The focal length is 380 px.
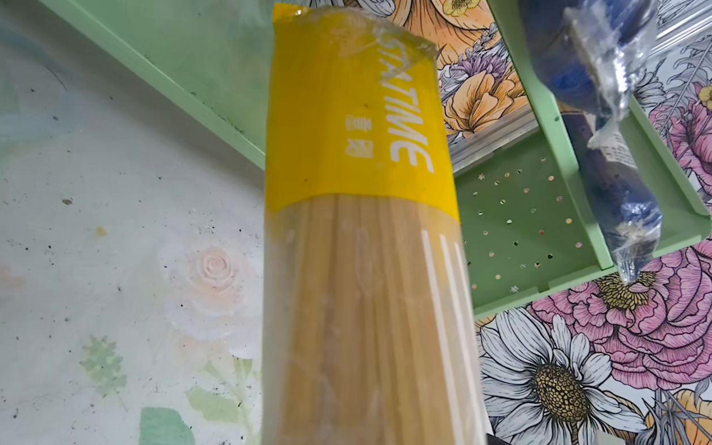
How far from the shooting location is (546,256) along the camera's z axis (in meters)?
0.41

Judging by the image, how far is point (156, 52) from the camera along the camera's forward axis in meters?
0.20

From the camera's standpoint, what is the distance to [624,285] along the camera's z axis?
2.209 feet

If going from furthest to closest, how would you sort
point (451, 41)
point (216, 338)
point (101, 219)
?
point (451, 41), point (216, 338), point (101, 219)

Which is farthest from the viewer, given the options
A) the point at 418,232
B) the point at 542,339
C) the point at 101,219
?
the point at 542,339

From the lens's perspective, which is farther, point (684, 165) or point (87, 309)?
point (684, 165)

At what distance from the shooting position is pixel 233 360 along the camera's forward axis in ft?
1.01

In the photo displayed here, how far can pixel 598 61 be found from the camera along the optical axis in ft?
0.47

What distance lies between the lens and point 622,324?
660mm

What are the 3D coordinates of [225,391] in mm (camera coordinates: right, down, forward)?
(-100, 121, 292)

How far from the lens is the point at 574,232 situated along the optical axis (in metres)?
0.40

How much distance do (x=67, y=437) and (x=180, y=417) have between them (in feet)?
0.21

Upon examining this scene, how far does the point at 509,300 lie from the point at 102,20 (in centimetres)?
39.1

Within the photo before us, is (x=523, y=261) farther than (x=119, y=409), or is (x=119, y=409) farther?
(x=523, y=261)

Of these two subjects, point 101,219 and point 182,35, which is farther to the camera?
point 101,219

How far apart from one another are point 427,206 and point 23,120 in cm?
29.2

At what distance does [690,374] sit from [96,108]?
33.78 inches

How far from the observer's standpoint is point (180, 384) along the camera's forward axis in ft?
0.88

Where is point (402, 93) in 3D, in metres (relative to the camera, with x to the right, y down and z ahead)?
(0.013, -0.032, 0.106)

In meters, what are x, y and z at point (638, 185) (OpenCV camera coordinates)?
(0.175, -0.021, 0.231)

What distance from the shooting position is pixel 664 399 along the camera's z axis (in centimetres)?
60.1

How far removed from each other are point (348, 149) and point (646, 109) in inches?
33.86

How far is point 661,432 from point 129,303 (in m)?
0.79
